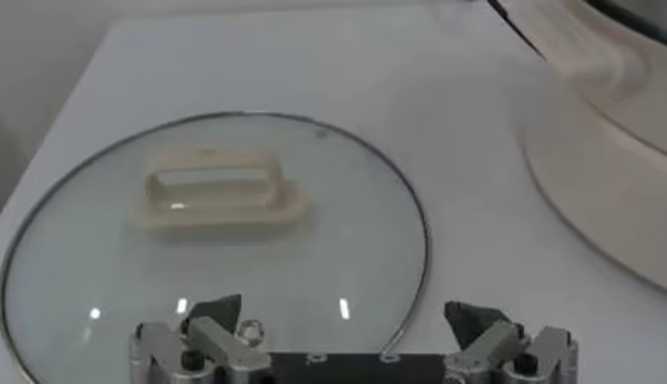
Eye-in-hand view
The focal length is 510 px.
(1) The point at (214, 45) and the point at (517, 79): distance? In centimetres, please.
Solution: 31.3
(2) The point at (29, 315) and the point at (123, 154): distance? In centimetres, please.
Solution: 14.9
(3) The point at (601, 246) and the point at (547, 9): distance? In centimetres, please.
Solution: 14.7
(4) How far is the point at (123, 154) from where the picture was taken? In centimetres, please.
Solution: 39.4
